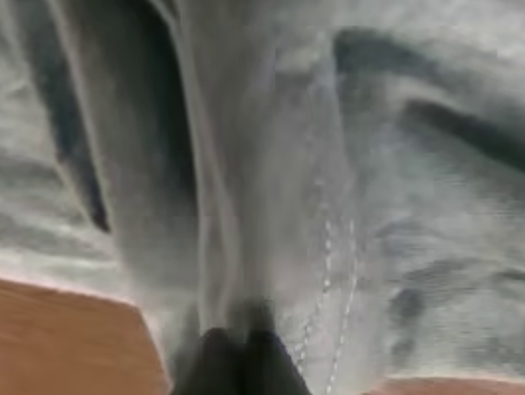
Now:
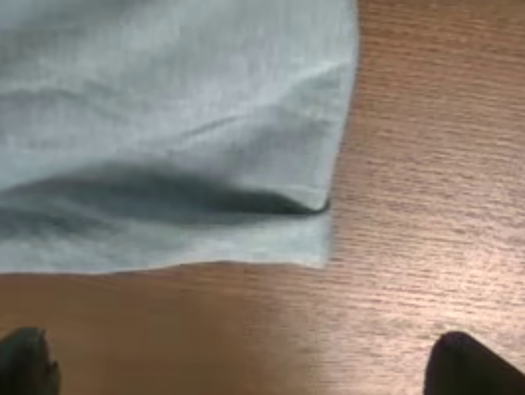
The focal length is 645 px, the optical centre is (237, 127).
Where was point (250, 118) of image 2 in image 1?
out of view
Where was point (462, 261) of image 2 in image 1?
out of view
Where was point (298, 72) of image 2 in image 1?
out of view
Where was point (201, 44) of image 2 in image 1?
out of view
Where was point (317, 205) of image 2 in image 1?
out of view
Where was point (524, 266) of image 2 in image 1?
out of view
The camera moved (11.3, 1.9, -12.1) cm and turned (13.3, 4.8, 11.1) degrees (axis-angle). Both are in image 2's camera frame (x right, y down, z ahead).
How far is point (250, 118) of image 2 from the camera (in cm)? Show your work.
Same point in image 1: out of view, so can't triangulate
Estimated depth: about 23.1 cm
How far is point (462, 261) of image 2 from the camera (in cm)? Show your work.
Same point in image 1: out of view, so can't triangulate
Estimated depth: about 25.3 cm
